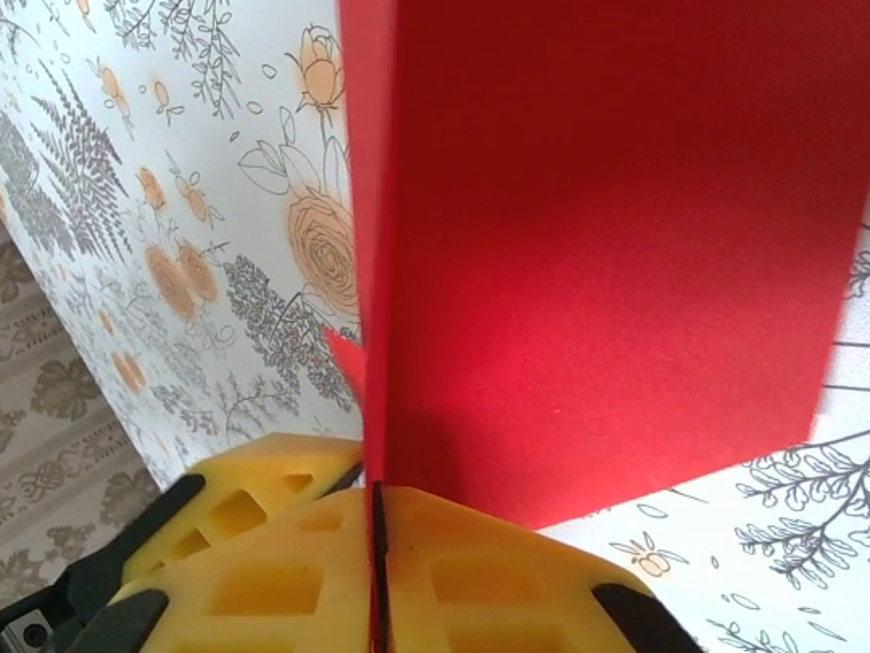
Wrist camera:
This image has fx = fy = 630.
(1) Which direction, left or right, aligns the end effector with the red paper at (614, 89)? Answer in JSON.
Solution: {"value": "right"}
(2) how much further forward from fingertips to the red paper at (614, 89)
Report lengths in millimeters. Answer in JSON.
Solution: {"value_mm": 24}
